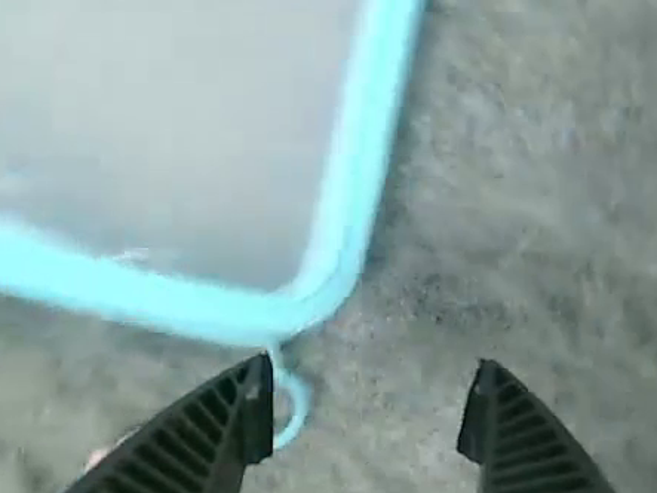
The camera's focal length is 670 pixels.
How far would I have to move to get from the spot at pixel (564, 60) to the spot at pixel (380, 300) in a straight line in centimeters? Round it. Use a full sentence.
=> The distance separating the spot at pixel (564, 60) and the spot at pixel (380, 300) is roughly 9 cm.
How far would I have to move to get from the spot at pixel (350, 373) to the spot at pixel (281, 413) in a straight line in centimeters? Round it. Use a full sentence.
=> The distance separating the spot at pixel (350, 373) and the spot at pixel (281, 413) is roughly 2 cm.
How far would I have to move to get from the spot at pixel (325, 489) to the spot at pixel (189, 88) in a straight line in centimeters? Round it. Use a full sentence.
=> The distance separating the spot at pixel (325, 489) and the spot at pixel (189, 88) is roughly 12 cm.
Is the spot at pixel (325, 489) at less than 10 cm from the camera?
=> Nope
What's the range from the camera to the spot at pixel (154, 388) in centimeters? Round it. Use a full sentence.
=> Seen from the camera, the spot at pixel (154, 388) lies at a depth of 19 cm.
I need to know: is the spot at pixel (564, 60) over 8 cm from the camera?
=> Yep
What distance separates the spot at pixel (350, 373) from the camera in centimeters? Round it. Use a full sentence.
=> The depth at the spot at pixel (350, 373) is 19 cm.
